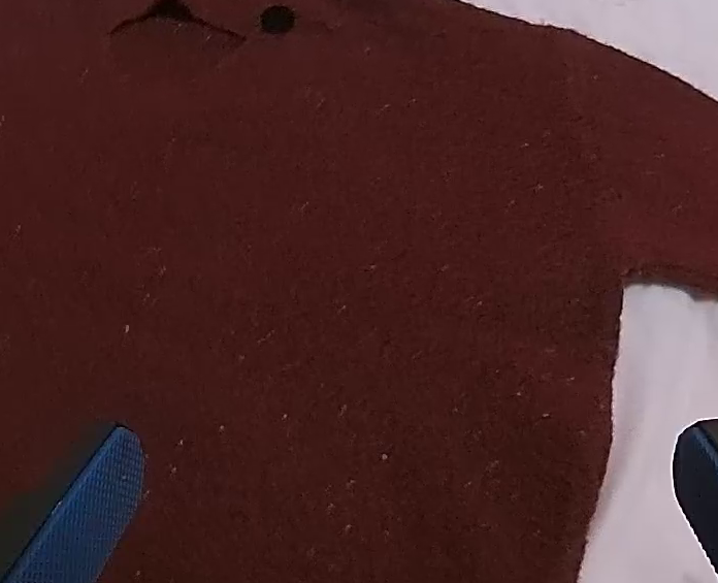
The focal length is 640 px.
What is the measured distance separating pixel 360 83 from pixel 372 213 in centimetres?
8.3

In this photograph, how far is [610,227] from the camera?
317 millimetres

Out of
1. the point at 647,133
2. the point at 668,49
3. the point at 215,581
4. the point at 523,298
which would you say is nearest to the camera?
the point at 215,581

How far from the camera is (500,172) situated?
0.32m

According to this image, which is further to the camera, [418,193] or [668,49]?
[668,49]

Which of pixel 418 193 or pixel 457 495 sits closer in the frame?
pixel 457 495

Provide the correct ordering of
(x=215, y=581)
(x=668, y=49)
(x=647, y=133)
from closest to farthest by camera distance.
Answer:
1. (x=215, y=581)
2. (x=647, y=133)
3. (x=668, y=49)

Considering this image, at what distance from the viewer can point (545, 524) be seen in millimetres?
251

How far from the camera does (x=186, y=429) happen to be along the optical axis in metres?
0.26

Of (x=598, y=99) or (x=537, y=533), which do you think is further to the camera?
(x=598, y=99)

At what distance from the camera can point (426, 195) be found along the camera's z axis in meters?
0.31

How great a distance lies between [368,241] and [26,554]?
0.792 ft

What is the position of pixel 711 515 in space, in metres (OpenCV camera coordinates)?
(0.058, 0.039, 0.091)

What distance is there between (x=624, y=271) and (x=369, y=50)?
19.0cm

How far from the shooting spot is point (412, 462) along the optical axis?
0.26 metres

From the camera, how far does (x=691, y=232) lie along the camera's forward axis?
32.5 cm

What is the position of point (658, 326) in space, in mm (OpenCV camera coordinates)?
(156, 21, 307)

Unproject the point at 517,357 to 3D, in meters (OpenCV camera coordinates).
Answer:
(0.072, 0.031, 0.285)

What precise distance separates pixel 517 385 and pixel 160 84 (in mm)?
247

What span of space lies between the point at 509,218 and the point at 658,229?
9.3 cm

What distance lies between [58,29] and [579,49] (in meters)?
0.34

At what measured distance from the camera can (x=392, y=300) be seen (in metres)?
0.29

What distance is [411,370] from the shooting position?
280 mm
